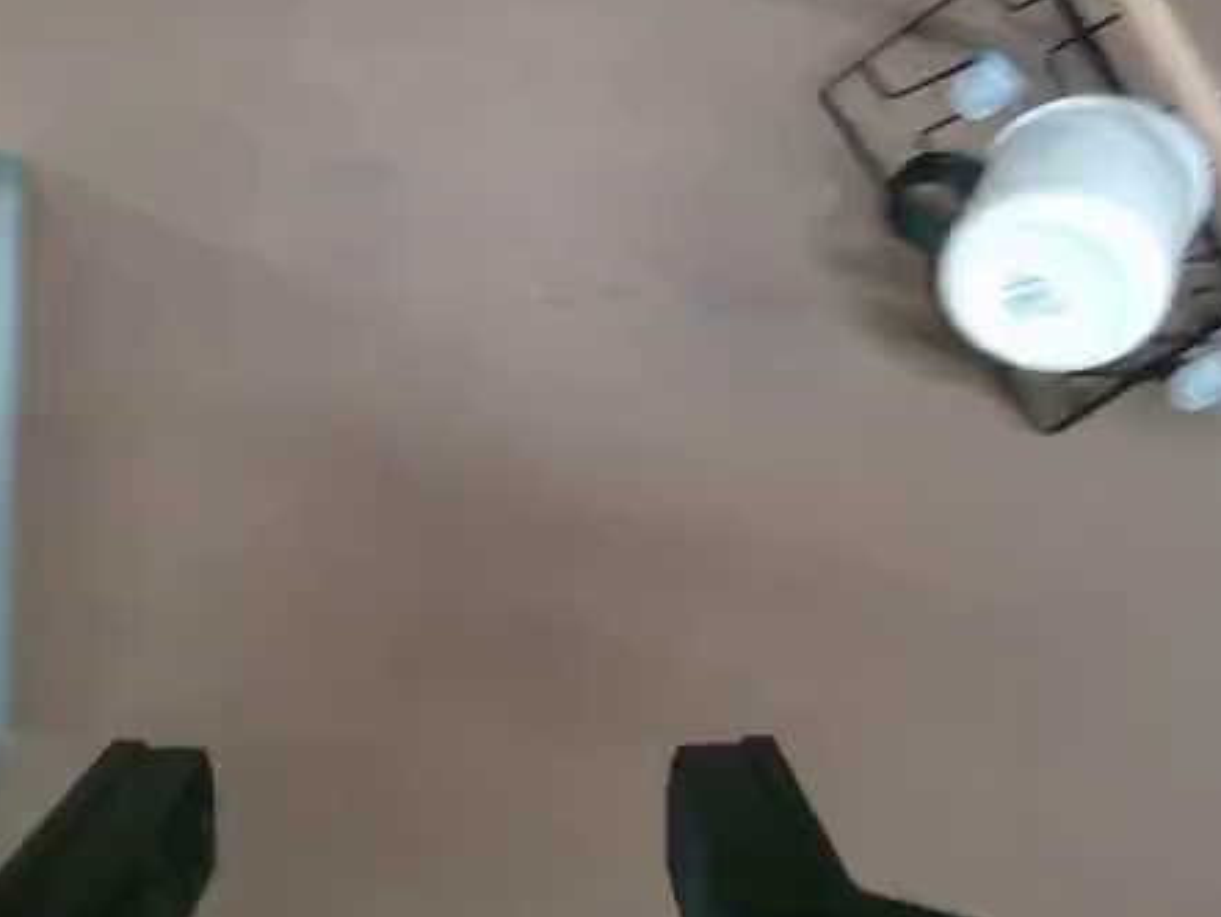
Input: Is the white cup thinner than 150 millimeters across? Write 1 for yes and 0 for no.
Output: 1
Input: Toward which side of the image, left or right, must the white cup move to be horizontally centred?
Output: left
